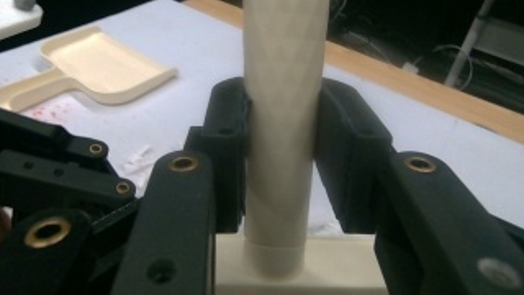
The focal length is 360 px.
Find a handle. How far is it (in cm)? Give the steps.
Location: (13, 97)
Edges: (23, 78), (33, 103)
Size in pixels = √((33 − 23)² + (103 − 78)²) = 27 px
Actual size ≈ 2.9 cm
Depth = focal length × actual size / size in pixels = 360 × 2.9 / 27 = 38.7 cm
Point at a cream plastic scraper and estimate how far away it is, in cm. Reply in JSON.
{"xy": [99, 68], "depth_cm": 45.4}
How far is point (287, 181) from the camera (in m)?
0.097
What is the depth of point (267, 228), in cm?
10.3
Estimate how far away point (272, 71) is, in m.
0.088
